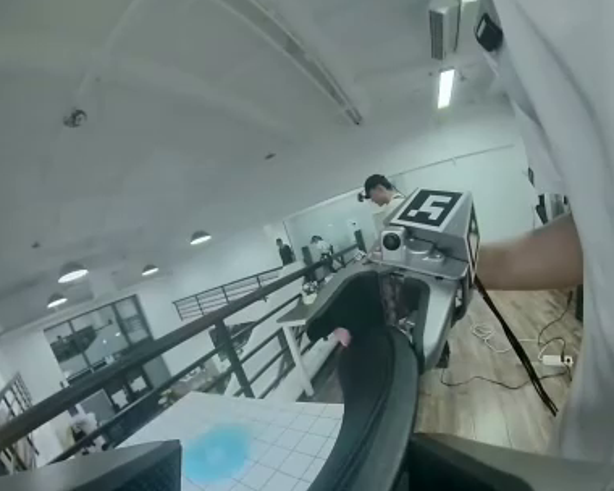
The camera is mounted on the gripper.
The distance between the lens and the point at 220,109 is 313 centimetres.
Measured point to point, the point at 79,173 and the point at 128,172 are 72 centimetres apart.
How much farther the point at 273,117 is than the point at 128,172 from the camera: 65 centimetres.
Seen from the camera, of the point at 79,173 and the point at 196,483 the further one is the point at 79,173.
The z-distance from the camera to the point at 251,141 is 424 centimetres.
